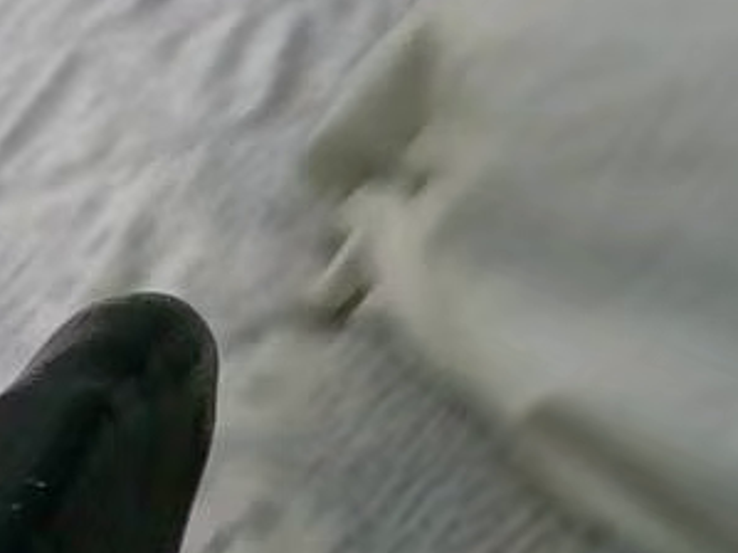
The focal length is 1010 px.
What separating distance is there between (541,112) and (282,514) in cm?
11.3

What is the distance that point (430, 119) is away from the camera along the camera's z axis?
10.51 inches

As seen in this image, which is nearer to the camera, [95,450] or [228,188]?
[95,450]

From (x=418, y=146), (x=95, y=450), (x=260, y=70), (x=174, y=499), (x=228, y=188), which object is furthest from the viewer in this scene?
(x=260, y=70)

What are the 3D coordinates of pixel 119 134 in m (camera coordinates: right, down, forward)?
(-0.086, -0.049, 0.362)

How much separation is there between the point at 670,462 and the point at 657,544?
0.074 ft

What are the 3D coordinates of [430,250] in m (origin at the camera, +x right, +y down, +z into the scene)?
(0.016, -0.007, 0.260)

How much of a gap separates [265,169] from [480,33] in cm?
11.9

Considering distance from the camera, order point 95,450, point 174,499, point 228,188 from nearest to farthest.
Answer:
1. point 95,450
2. point 174,499
3. point 228,188

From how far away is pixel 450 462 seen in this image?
9.80 inches

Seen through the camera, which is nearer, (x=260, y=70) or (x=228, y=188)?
(x=228, y=188)

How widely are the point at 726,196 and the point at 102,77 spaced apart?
260 mm

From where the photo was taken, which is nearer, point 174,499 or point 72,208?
point 174,499

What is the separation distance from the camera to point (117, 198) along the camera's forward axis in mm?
329

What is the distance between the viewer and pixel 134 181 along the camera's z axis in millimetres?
339

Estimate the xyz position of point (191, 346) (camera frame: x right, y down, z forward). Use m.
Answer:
(-0.017, 0.007, 0.098)

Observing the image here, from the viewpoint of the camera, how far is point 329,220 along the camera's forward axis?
331mm

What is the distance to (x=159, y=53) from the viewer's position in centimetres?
41.6

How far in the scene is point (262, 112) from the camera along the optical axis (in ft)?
1.260

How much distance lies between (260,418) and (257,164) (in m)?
0.123

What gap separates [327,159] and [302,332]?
5.2 cm

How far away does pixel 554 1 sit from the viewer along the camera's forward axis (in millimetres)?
247

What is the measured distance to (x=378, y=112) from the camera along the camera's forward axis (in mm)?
281
